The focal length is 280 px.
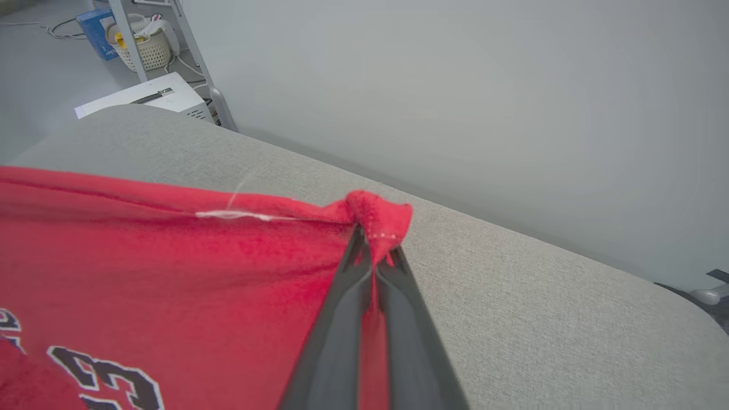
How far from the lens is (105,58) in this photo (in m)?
1.23

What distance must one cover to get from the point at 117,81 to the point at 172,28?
1.076ft

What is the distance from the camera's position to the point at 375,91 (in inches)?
18.32

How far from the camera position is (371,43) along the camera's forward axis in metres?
0.41

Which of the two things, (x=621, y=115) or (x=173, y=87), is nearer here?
(x=621, y=115)

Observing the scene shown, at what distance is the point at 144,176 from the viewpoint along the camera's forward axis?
1.223 ft

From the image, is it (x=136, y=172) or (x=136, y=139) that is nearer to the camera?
(x=136, y=172)

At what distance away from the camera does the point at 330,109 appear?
55.0 cm

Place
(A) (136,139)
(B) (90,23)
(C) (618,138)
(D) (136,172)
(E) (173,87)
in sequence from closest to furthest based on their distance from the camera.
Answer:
(C) (618,138) < (D) (136,172) < (A) (136,139) < (E) (173,87) < (B) (90,23)

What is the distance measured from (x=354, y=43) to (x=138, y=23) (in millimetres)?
1292

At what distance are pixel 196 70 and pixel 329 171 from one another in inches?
44.43

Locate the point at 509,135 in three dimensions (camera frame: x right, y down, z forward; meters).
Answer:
(0.209, -0.099, 0.397)

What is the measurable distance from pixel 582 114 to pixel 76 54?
78.91 inches

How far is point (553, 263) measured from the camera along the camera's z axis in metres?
0.32

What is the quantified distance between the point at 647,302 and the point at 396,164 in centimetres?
40.9

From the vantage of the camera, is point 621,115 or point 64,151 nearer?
point 621,115

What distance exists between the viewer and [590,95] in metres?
0.31

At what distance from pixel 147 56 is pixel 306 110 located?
38.15 inches

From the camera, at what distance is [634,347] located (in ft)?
0.88

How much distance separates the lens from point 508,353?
0.26 metres

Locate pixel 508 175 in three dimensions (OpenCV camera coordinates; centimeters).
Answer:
(23.0, -4.8, 44.2)

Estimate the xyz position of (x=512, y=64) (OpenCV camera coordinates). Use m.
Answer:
(0.180, -0.171, 0.332)

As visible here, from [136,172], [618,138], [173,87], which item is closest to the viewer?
[618,138]
